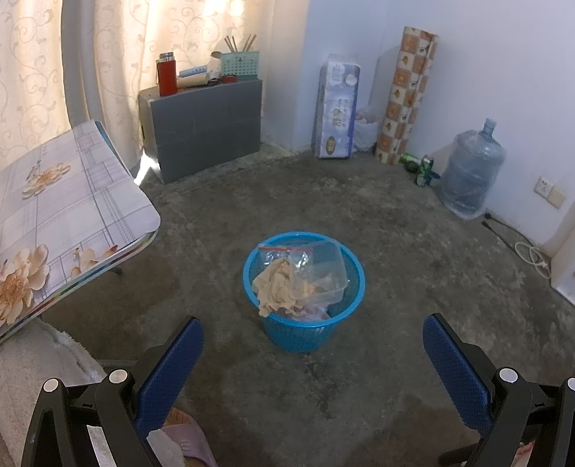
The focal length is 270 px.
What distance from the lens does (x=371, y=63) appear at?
1317 millimetres

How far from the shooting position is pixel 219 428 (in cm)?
46.6

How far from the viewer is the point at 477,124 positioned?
3.416ft

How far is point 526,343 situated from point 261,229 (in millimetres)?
1016

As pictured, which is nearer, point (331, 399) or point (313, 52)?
point (331, 399)

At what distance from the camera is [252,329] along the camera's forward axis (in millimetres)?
659

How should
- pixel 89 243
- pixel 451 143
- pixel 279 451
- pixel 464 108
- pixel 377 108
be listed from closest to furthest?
pixel 89 243, pixel 279 451, pixel 464 108, pixel 451 143, pixel 377 108

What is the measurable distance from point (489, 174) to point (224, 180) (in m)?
1.193

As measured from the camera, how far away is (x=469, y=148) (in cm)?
96.4

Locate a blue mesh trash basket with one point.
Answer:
[307, 334]

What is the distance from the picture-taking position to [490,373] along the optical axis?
6.0 cm

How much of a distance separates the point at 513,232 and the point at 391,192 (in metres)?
0.705

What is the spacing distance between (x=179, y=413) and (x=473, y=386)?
0.596 m

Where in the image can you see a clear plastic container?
(329, 263)

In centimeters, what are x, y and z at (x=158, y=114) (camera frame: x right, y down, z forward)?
(-51.8, -46.7, 92.3)

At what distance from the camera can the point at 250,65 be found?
1094 mm

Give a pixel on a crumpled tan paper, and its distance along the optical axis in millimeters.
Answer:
(278, 287), 513 millimeters

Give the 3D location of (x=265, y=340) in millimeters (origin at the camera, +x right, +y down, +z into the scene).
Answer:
(-57, 263, 639)

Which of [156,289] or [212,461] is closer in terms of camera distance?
[212,461]

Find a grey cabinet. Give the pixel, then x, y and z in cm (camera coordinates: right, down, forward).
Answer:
(205, 129), at (-36.7, -45.3, 110.7)

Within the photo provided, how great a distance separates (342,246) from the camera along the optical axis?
59.9 centimetres
